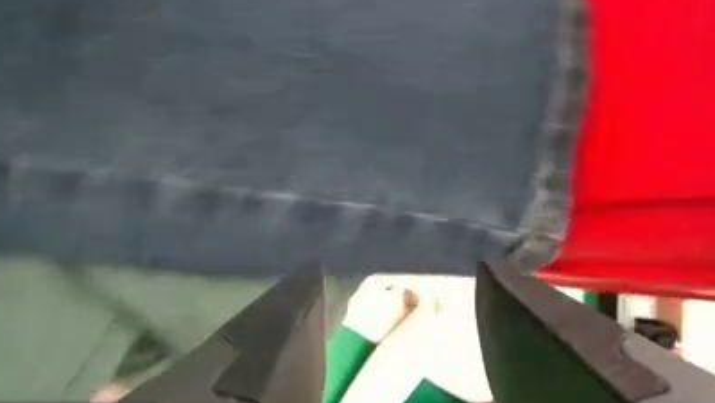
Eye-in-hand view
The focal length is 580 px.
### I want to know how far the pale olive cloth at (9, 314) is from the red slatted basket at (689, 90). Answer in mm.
About 229 mm

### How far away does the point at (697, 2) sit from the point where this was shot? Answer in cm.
About 21 cm

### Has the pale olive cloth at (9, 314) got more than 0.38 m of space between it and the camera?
No

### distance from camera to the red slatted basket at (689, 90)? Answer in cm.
About 21 cm

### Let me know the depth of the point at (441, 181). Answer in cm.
About 20 cm

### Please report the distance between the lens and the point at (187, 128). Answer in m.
About 0.16 m

